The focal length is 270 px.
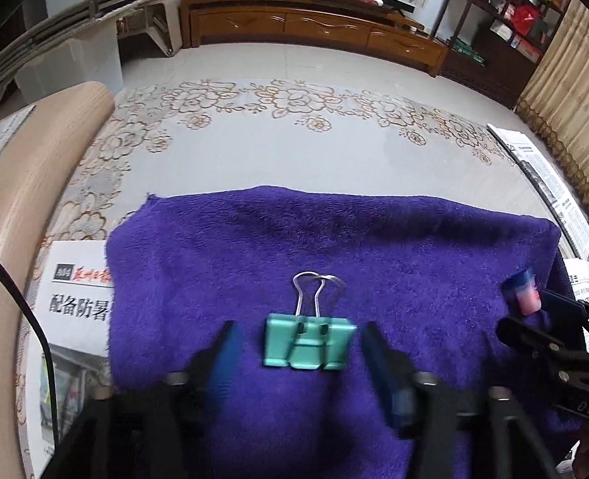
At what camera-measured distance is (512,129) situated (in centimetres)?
141.0

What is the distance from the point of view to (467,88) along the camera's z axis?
63.67 inches

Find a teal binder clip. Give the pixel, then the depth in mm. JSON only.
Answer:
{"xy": [308, 341], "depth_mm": 118}

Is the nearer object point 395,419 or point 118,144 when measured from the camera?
point 395,419

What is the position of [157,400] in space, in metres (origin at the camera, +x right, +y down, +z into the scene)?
(-0.042, 0.048, 0.062)

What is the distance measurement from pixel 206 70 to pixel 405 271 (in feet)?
4.675

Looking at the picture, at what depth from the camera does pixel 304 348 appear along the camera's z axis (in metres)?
0.118

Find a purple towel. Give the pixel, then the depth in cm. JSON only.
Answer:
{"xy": [392, 253], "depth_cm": 15.8}

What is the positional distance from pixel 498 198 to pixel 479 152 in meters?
0.081

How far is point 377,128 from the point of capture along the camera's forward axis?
0.248 meters

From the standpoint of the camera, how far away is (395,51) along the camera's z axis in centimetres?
140.2

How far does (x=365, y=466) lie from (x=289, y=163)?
21.0cm

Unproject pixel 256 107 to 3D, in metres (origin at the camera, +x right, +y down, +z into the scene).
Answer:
(-0.039, -0.132, 0.242)

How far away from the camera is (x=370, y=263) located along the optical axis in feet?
0.509

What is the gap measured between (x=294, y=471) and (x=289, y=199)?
0.455ft

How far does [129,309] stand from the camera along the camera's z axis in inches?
3.89

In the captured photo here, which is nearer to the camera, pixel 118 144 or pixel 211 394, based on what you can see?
pixel 211 394

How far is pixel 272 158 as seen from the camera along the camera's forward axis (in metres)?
0.204
